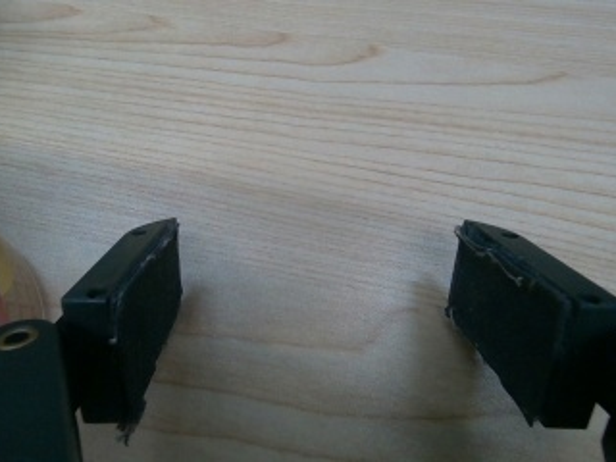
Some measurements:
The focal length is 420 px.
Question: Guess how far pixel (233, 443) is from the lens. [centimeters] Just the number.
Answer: 8.9

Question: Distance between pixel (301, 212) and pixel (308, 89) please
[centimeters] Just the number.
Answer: 4.9

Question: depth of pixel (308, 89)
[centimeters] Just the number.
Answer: 14.1

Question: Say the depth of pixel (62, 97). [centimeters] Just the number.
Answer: 13.3

